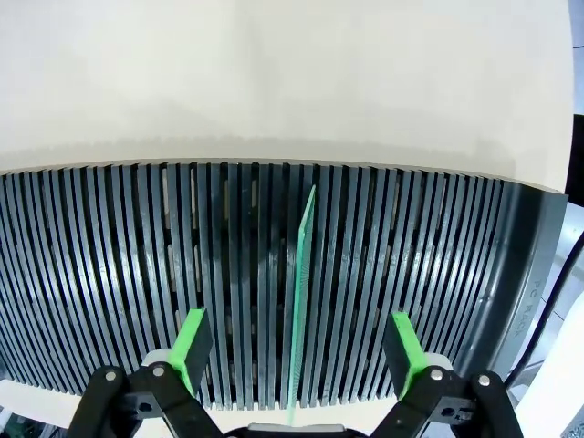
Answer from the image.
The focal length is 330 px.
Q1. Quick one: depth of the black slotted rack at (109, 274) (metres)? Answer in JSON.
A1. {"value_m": 0.170}

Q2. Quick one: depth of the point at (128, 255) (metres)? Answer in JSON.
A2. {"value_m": 0.169}

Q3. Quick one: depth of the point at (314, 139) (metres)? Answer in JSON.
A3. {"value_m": 0.183}

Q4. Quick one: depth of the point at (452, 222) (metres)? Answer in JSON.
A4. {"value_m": 0.186}

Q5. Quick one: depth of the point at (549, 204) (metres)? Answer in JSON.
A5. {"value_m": 0.165}

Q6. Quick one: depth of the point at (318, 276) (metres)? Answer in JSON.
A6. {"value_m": 0.185}

